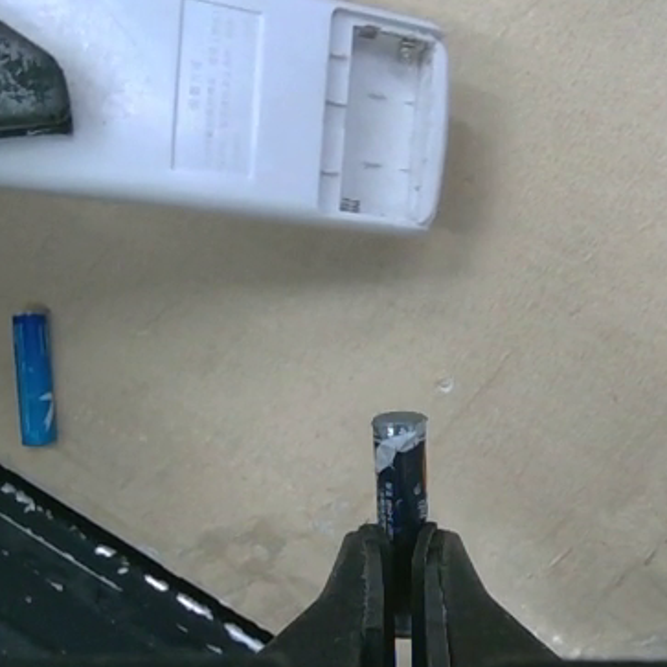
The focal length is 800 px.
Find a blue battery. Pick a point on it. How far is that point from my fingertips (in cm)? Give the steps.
Where the fingertips would meet: pixel (408, 539), depth ≈ 14.8 cm
Blue battery: pixel (33, 357), depth ≈ 25.5 cm
Forward = object depth - fingertip depth = 25.5 - 14.8 = 10.7 cm
Right of the fingertips ≈ -12.2 cm
Down from the fingertips ≈ -3.9 cm
Straight-line distance = √(forward² + right² + down²) = √(10.7² + (-12.2)² + (-3.9)²) = 16.7 cm
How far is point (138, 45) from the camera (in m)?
0.170
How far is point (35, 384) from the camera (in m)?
0.256
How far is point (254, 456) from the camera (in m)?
0.251
